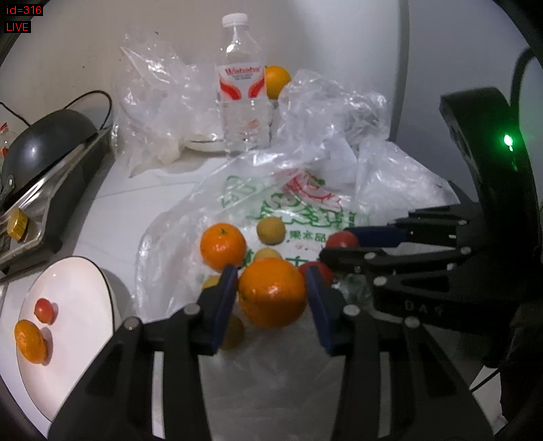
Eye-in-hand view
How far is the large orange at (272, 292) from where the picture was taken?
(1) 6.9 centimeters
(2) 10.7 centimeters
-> (2)
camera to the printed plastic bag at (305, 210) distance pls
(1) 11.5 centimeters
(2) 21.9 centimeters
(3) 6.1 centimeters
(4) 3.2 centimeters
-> (2)
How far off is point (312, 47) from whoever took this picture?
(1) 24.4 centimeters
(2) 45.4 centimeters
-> (2)
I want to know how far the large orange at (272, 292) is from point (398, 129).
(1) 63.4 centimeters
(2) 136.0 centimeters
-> (1)
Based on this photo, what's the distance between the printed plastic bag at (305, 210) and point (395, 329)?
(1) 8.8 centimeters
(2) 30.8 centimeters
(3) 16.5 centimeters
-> (3)
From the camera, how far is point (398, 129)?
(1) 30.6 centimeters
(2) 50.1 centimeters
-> (2)
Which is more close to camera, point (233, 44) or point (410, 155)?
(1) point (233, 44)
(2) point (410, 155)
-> (1)
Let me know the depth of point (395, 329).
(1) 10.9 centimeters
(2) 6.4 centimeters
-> (2)
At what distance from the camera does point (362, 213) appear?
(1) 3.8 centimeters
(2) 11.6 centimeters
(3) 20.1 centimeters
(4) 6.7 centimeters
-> (3)
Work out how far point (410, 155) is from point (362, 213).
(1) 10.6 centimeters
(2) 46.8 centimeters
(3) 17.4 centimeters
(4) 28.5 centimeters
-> (2)
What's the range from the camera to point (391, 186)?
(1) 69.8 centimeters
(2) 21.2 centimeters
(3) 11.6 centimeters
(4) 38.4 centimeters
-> (2)
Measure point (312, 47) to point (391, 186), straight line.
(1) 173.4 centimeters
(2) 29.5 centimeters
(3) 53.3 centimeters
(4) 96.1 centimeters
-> (3)
